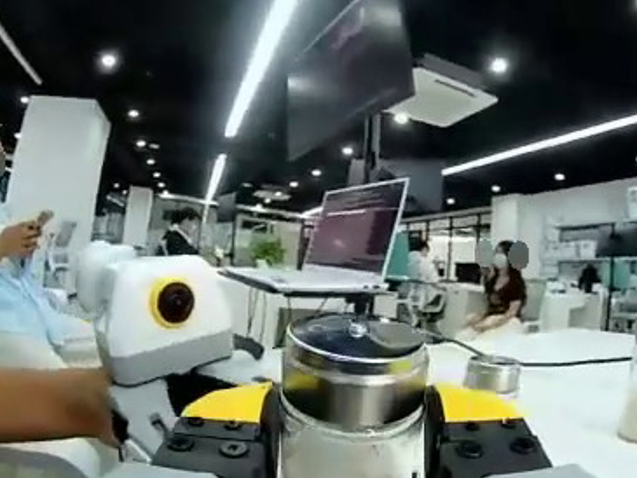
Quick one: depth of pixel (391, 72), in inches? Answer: 26 inches
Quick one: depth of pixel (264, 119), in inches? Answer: 182 inches
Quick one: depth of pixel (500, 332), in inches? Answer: 87 inches
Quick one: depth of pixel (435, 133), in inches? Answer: 177 inches
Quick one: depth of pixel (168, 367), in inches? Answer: 7 inches
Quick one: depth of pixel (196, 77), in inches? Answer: 144 inches
